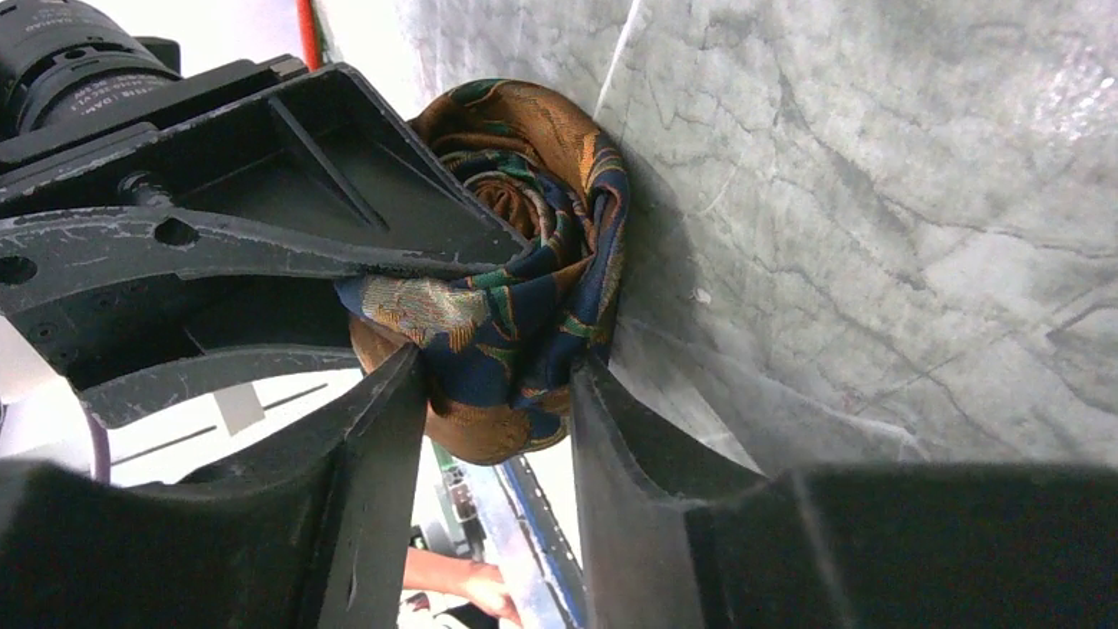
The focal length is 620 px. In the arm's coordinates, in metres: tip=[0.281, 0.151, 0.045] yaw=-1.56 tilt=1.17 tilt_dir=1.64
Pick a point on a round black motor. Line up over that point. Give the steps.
Round black motor: at (59, 65)
Spot straight below the gripper: (633, 309)
Gap right in the image ≈ -0.135 m
Gap up in the image ≈ 0.021 m
Image right, in the arm's axes = (cos(yaw), sin(yaw)) = (cos(-1.56), sin(-1.56)) = (0.011, -1.000)
Image up, in the arm's axes = (-sin(yaw), cos(yaw)) = (1.000, 0.011)
Move = gap right × image right + gap up × image up = -0.135 × (0.011, -1.000) + 0.021 × (1.000, 0.011) = (0.020, 0.135) m
Target = tip + move = (0.281, 0.151) + (0.020, 0.135) = (0.301, 0.286) m
Distance to move = √(0.020² + 0.135²) = 0.136 m
Lined up before the move (within 0.02 m)? 0.136 ≥ 0.02, so no
